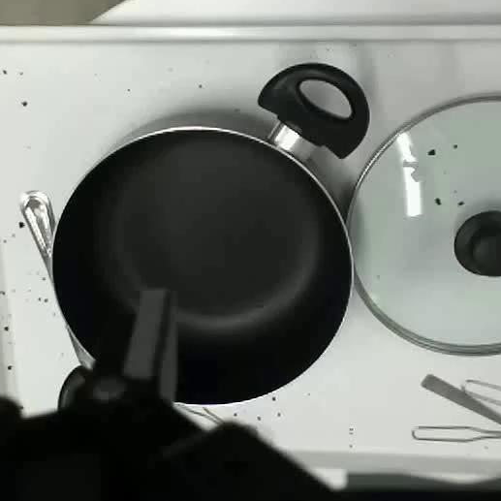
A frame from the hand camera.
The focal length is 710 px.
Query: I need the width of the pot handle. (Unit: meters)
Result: ~0.057 meters.
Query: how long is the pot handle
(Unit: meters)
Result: ~0.081 meters.
